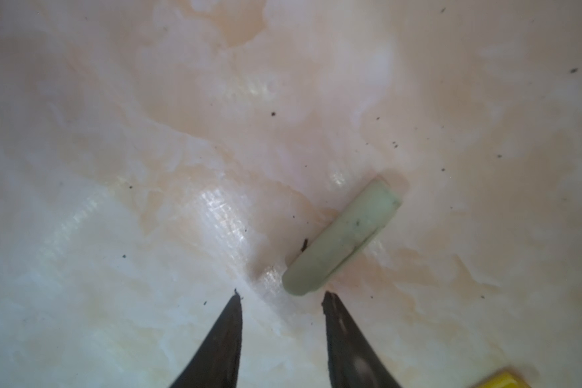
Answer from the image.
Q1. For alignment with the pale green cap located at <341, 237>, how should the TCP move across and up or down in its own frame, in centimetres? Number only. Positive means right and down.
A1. (2.6, -2.4)

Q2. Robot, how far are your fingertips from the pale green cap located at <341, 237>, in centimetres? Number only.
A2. 3.7

